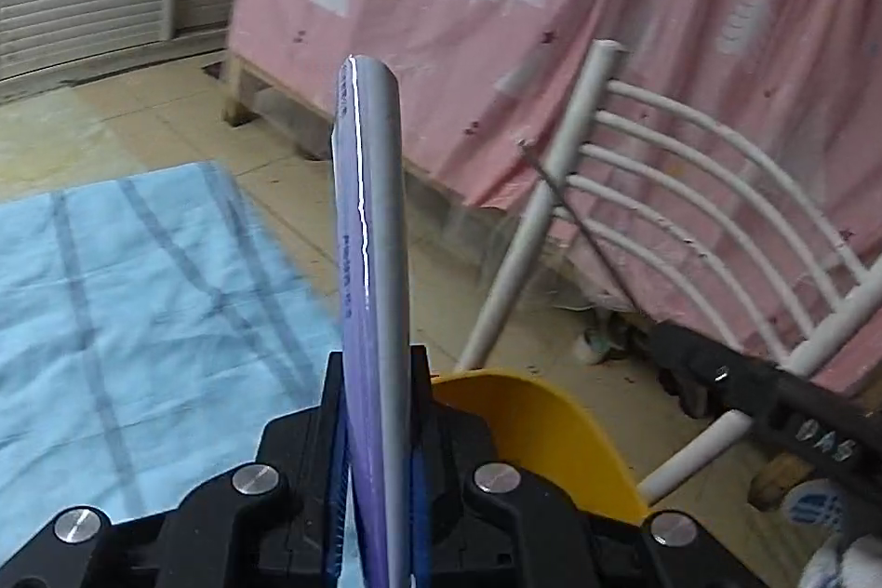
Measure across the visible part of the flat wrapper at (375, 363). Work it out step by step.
Physical span ~ 1.2 cm
Endpoints: (344, 365), (411, 362)
Apparent span = sqrt((411 - 344)**2 + (365 - 362)**2) = 67 px
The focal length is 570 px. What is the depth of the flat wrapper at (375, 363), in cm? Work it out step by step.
Distance from the camera = focal length * physical span / apparent span = 570 * 1.2 / 67 = 10.2 cm
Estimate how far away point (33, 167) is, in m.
1.453
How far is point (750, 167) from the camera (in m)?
0.962
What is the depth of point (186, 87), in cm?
198.8
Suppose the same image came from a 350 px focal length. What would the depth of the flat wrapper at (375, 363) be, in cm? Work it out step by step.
Distance from the camera = focal length * physical span / apparent span = 350 * 1.2 / 67 = 6.3 cm
